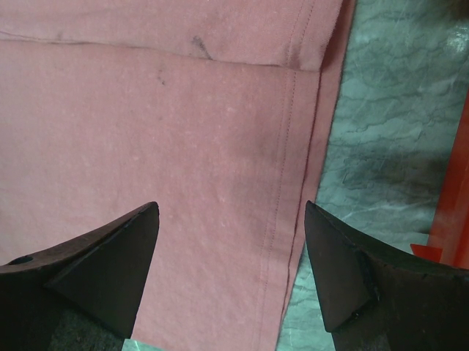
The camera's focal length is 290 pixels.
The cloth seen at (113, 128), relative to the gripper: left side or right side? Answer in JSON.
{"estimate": "left"}
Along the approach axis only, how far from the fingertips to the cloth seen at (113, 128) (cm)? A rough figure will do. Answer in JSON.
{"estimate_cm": 9}
